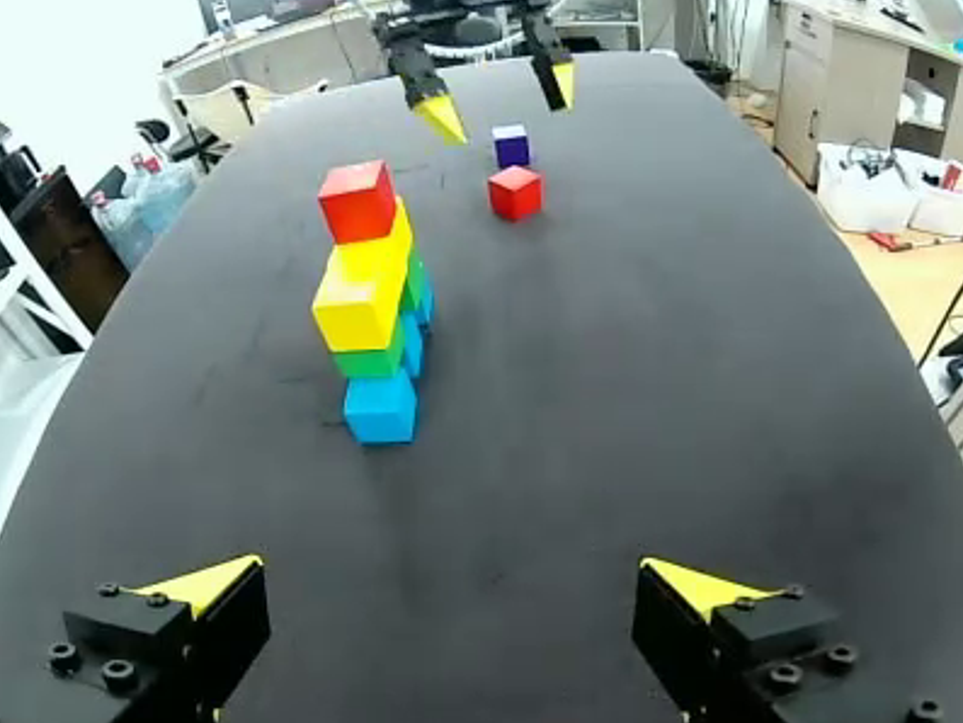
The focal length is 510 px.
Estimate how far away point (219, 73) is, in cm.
271.3
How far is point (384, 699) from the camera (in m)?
0.191
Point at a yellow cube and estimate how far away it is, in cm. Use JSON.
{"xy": [357, 302], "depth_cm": 22.1}
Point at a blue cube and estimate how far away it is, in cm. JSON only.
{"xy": [379, 403], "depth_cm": 25.9}
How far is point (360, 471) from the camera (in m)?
0.271
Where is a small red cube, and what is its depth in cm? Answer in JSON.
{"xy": [513, 188], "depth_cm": 37.1}
